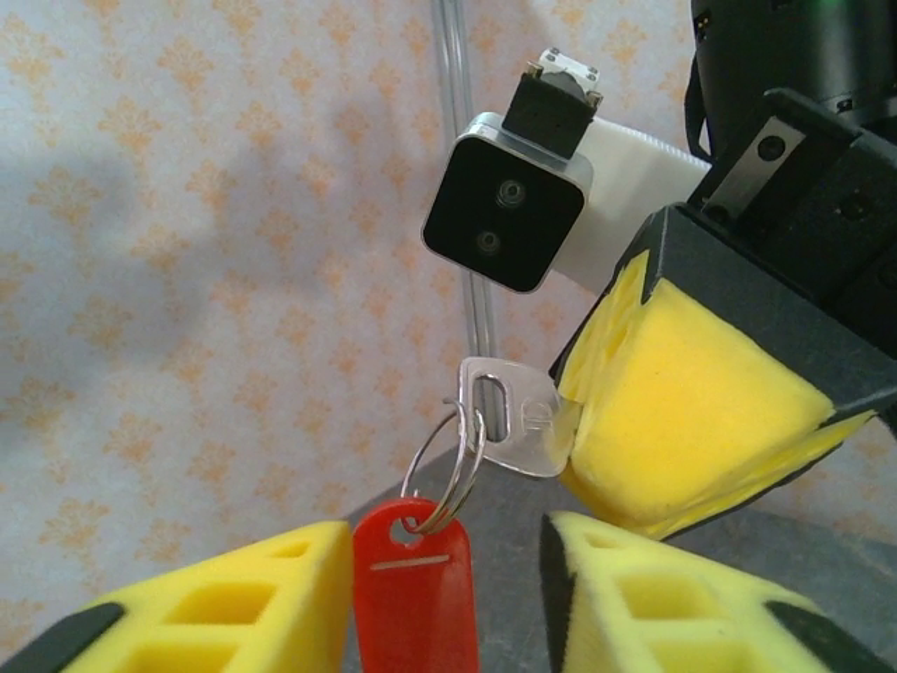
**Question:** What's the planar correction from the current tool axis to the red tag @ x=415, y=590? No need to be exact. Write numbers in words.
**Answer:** six millimetres to the left / eight millimetres down

